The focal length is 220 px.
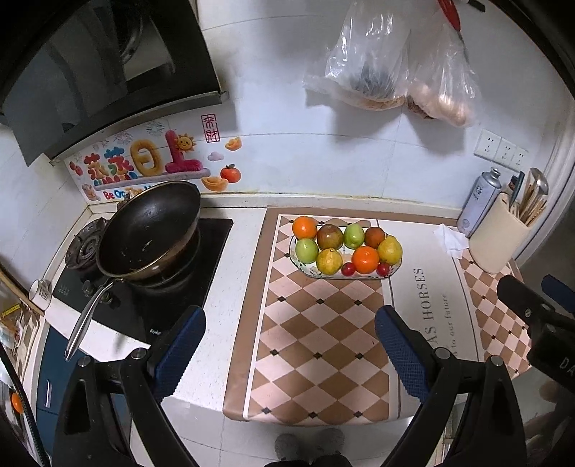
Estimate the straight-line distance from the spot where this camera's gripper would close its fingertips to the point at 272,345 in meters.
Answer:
0.318

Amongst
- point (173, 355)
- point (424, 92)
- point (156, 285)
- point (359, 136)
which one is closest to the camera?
point (173, 355)

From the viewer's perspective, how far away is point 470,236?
0.541 m

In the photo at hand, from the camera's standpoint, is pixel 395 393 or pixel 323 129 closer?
pixel 395 393

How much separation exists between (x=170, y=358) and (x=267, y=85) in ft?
1.694

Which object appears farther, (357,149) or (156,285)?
(357,149)

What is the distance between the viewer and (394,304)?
44.3 cm

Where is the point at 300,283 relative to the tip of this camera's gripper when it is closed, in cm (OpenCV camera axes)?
(2.7, 5.6, 36.1)

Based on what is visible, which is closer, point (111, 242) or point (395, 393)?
point (395, 393)

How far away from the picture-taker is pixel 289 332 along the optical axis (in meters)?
0.418

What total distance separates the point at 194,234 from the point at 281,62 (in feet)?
1.493

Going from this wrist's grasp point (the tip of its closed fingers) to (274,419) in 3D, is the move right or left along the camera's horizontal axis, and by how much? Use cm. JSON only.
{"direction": "left", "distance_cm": 2.7}

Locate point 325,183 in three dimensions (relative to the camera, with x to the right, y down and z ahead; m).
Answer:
(0.103, -0.169, 0.601)

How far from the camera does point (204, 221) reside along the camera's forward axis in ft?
2.102

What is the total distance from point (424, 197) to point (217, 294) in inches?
25.67

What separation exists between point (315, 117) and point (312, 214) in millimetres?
280

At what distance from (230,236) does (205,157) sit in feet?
0.785

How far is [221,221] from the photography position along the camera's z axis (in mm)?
634

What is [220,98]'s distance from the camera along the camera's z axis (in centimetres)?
35.5

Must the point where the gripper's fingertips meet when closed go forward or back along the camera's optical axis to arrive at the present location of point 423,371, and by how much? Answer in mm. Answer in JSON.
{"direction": "back", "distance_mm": 67}

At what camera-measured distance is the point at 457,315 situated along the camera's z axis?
1.305ft

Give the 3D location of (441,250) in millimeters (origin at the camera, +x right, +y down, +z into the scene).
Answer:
(441, 21, 529)

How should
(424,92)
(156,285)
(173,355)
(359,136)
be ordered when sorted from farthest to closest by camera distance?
(359,136) → (156,285) → (424,92) → (173,355)

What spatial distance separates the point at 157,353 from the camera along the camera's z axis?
7.2cm

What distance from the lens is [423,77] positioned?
0.934 ft

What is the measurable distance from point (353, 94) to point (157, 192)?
555 millimetres

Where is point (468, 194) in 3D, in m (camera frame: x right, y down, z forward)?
(0.593, -0.162, 0.540)
